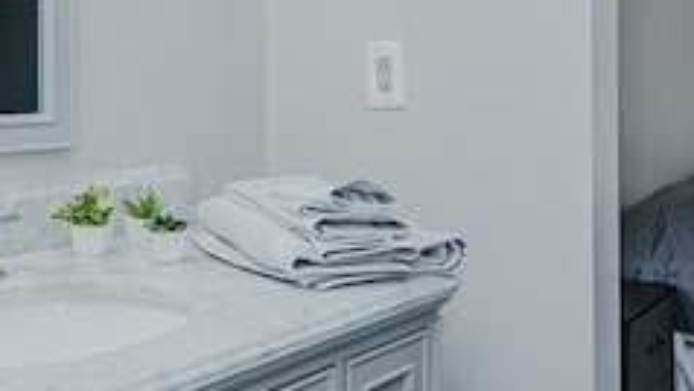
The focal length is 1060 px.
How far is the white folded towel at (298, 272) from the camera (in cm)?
140.2
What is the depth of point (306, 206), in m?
1.467
